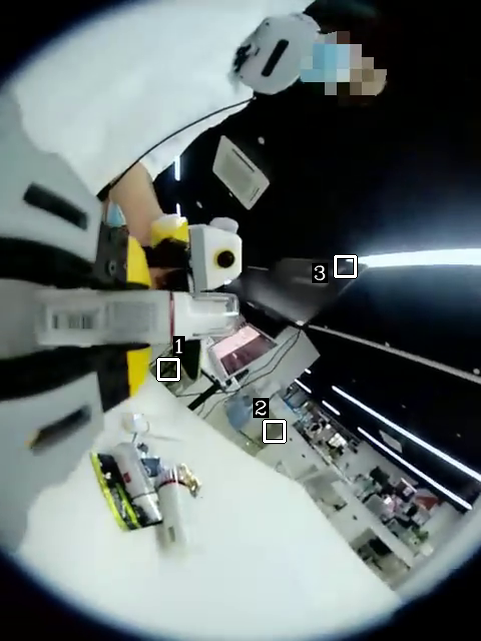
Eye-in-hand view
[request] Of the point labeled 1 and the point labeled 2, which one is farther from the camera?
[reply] The point labeled 2.
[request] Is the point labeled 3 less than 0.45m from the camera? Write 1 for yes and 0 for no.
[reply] 0
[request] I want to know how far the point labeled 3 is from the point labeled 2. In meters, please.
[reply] 3.56m.
